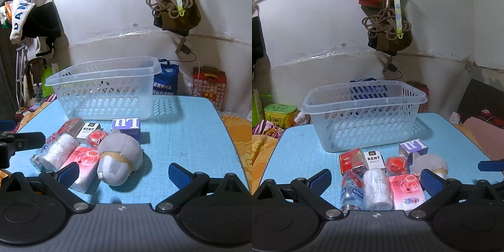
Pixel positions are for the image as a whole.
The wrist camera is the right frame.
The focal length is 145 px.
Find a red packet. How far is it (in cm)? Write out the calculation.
Position in the image: (350, 159)
Edges: (340, 167), (364, 160)
Span in pixels = √((364 − 340)² + (167 − 160)²) = 25 px
Physical span ≈ 4.9 cm
Distance from the camera = focal length × physical span ÷ span in pixels = 145 × 4.9 ÷ 25 = 28.4 cm
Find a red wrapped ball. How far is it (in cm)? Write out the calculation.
Position in the image: (396, 164)
Edges: (385, 167), (407, 163)
Span in pixels = √((407 − 385)² + (167 − 163)²) = 22 px
Physical span ≈ 4.2 cm
Distance from the camera = focal length × physical span ÷ span in pixels = 145 × 4.2 ÷ 22 = 27.7 cm
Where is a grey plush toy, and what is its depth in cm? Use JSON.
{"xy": [430, 162], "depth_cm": 23.3}
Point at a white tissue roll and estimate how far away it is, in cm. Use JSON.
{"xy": [378, 189], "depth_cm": 20.4}
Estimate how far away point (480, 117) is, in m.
0.90
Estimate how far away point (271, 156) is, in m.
0.32
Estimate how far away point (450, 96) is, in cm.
120.4
